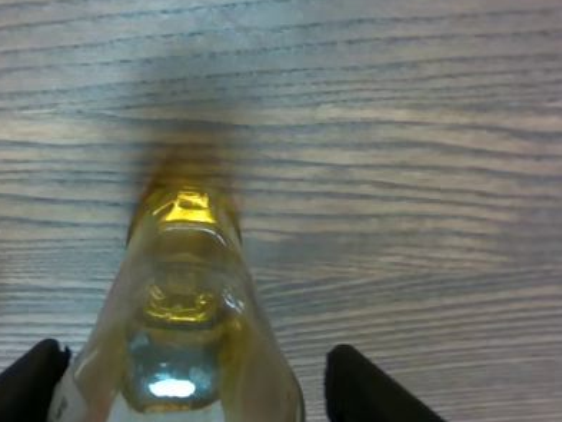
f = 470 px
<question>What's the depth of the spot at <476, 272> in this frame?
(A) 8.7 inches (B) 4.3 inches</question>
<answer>A</answer>
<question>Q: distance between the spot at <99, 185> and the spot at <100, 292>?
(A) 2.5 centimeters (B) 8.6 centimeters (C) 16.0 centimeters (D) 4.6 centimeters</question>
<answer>D</answer>
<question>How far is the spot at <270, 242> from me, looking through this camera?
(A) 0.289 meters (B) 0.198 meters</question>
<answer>B</answer>
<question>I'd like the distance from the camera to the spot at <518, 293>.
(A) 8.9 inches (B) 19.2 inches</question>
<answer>A</answer>
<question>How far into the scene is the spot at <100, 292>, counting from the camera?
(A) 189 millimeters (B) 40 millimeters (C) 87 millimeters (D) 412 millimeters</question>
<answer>A</answer>
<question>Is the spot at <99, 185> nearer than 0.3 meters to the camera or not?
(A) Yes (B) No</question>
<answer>A</answer>
